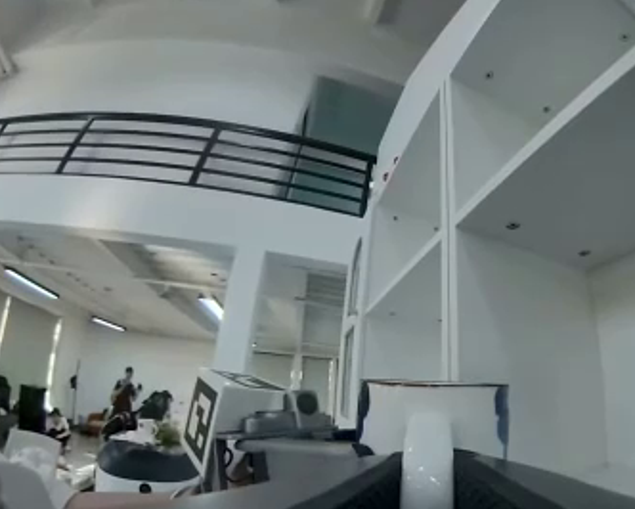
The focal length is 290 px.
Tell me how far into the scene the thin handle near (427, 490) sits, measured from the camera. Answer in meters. 0.073 m
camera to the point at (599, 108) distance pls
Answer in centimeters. 12.3 cm
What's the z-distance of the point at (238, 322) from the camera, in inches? 82.8 in
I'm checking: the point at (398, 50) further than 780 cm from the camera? no
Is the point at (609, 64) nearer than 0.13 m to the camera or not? no
